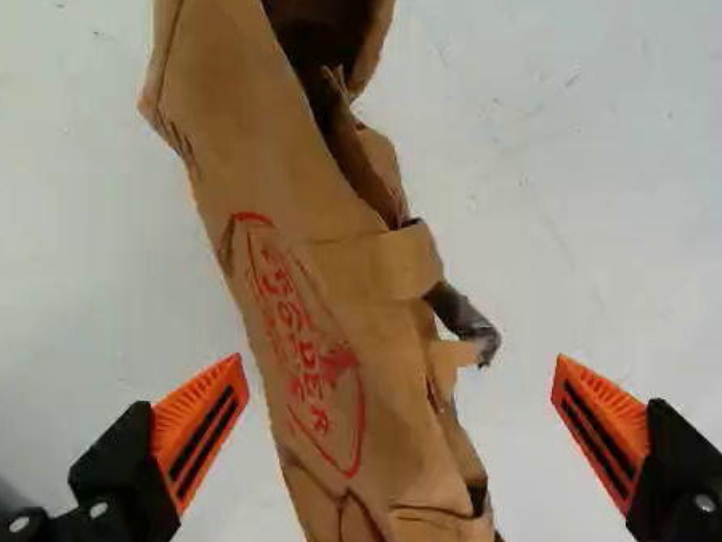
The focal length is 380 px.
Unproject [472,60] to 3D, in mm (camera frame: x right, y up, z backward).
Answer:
(108, 203, -371)

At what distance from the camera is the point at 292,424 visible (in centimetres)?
30.8

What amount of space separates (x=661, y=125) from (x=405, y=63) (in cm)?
28.5

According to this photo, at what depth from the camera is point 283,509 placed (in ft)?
1.657

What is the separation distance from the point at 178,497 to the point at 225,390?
0.138ft

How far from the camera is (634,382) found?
47.3 cm

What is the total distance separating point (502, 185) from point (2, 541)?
0.420 meters

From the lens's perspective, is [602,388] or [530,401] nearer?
[602,388]

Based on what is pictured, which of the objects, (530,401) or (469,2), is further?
(530,401)

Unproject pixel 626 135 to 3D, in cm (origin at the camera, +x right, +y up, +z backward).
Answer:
(28.5, 14.6, -39.1)

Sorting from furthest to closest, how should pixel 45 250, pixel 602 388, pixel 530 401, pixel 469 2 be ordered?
1. pixel 530 401
2. pixel 45 250
3. pixel 469 2
4. pixel 602 388

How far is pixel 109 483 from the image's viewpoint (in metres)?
0.110

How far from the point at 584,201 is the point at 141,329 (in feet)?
1.659

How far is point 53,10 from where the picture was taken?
365mm

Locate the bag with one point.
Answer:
[331, 358]

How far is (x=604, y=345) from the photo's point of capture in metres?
0.458

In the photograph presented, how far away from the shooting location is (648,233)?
0.420 m

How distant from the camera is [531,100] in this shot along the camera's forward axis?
381 millimetres
